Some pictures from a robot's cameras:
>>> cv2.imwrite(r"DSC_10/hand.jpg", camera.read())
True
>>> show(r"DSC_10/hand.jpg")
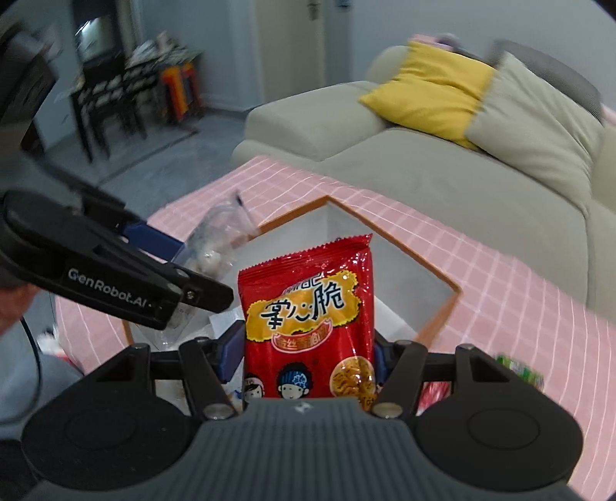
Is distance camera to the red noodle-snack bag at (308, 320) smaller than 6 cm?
no
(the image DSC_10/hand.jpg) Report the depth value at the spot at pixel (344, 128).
roughly 77.0 cm
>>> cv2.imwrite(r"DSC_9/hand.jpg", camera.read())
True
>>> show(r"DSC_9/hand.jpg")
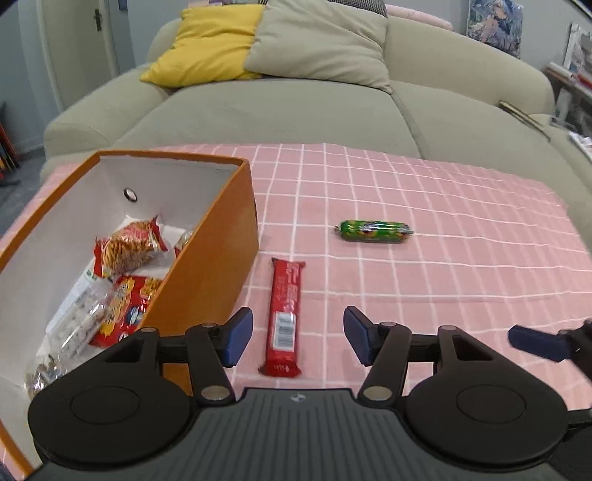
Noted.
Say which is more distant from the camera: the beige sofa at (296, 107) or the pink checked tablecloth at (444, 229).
the beige sofa
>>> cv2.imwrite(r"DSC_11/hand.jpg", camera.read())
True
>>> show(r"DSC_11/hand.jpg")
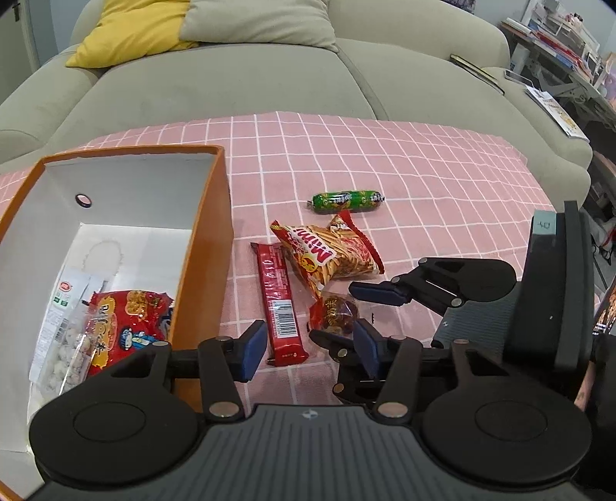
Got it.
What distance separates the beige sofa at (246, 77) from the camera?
roughly 49.2 cm
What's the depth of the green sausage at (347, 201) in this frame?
roughly 31.8 cm
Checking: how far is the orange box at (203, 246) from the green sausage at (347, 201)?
roughly 18.9 cm
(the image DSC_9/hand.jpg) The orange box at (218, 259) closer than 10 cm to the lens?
no
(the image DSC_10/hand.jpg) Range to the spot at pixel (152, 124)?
roughly 236.1 cm
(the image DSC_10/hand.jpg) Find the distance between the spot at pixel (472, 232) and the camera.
roughly 48.1 cm
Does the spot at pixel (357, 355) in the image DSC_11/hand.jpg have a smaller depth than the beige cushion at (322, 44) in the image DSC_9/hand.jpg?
yes
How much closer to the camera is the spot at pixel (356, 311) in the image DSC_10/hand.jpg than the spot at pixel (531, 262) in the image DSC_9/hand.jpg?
17.6 cm
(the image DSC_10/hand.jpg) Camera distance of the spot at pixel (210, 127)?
roughly 201.3 cm
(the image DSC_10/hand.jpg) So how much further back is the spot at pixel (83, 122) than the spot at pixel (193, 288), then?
roughly 175.5 cm
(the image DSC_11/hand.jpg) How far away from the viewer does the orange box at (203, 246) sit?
roughly 17.4 cm
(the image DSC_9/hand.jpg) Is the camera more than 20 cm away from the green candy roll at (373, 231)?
yes
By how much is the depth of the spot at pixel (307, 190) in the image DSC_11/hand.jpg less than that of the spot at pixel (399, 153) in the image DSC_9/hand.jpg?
14.9 cm
